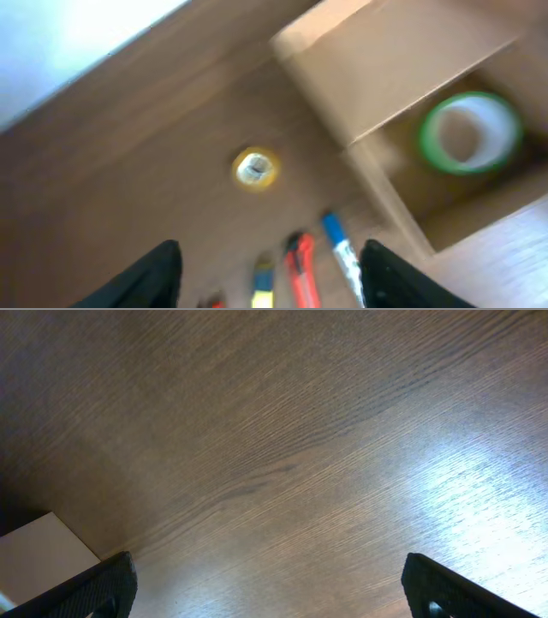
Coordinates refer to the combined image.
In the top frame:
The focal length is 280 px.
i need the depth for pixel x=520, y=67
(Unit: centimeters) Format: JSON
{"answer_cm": 28.6}
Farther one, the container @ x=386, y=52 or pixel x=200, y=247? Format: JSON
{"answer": "pixel x=200, y=247"}
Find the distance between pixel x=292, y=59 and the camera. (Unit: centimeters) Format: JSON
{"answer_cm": 32.8}
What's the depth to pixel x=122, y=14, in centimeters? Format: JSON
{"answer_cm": 38.9}
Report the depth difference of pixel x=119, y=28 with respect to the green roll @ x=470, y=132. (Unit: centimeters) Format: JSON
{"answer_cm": 5.4}
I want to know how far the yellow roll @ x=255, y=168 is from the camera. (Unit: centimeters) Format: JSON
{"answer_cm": 38.4}
